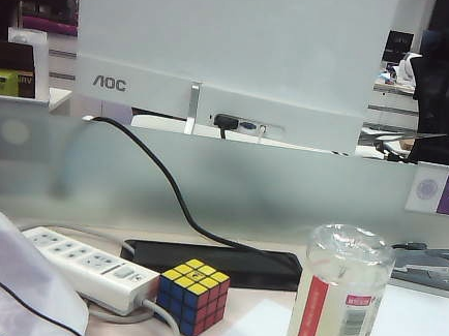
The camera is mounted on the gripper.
Any idea how wide the colored puzzle cube at (193, 287) is?
a) 0.038 meters
b) 0.021 meters
c) 0.070 meters
d) 0.012 meters
-> c
Which has the lower depth value, the power strip at (111, 281) or the bottle at (350, 264)?
a) the bottle
b) the power strip
-> a
please estimate depth for the colored puzzle cube at (193, 287)
a) 0.898 meters
b) 0.509 meters
-> b
